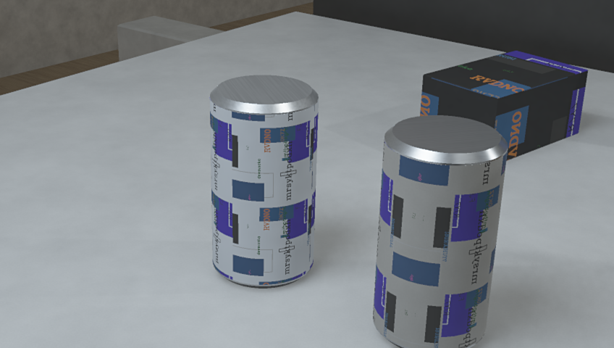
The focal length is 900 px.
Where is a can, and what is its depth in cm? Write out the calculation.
Position in the image: (437, 230)
Endpoints: (378, 228), (496, 236)
Size in pixels = √((496 − 378)² + (236 − 228)²) = 118 px
Physical size ≈ 6.4 cm
Depth = focal length × physical size ÷ size in pixels = 900 × 6.4 ÷ 118 = 48.8 cm
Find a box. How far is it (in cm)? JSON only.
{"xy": [511, 98], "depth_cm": 75.0}
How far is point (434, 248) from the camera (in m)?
0.476
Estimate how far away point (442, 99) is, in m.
0.782
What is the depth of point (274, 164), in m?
0.532
